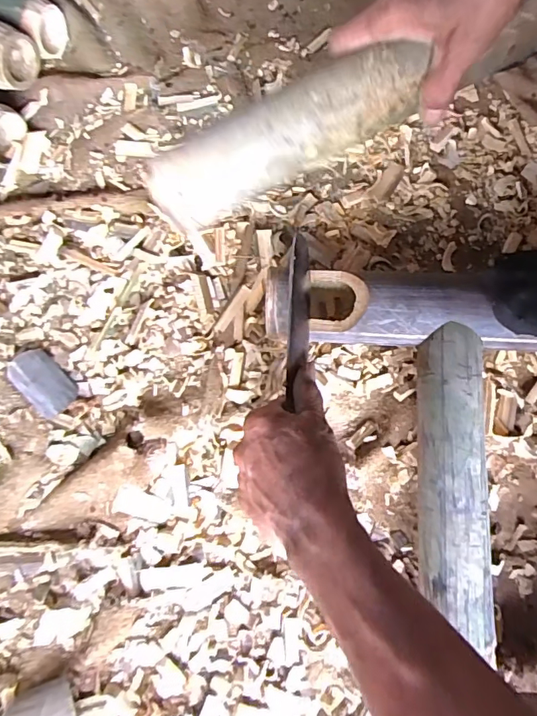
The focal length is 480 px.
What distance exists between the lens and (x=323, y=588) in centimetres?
32.2

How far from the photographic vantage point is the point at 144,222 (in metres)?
0.533

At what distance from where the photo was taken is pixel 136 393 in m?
0.518

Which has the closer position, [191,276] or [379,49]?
[379,49]

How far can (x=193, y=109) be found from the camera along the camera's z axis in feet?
1.795

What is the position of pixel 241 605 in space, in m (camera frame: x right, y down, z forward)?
(-0.020, 0.220, 0.488)

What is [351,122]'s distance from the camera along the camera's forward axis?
323 millimetres

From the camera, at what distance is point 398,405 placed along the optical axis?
0.482 m

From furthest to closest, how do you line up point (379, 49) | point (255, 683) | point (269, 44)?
point (269, 44) > point (255, 683) > point (379, 49)

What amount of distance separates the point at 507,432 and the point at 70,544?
1.412 ft

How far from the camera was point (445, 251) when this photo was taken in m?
0.501

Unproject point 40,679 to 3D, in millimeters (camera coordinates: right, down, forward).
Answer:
(-191, 270, 494)

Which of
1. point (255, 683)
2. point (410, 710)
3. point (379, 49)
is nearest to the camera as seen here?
point (410, 710)

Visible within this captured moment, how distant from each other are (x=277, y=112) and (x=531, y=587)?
0.477 meters

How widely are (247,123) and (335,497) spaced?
0.272 metres

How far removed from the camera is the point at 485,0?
25.9 cm

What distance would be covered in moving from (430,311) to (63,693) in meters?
0.462

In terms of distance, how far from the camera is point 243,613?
0.486 metres

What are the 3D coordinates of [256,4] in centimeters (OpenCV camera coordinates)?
(-1.7, -45.1, 54.8)

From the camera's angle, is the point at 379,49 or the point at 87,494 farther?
the point at 87,494

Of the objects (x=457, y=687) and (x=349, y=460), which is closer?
(x=457, y=687)

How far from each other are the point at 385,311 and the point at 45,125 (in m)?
0.456

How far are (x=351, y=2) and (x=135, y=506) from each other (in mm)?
633
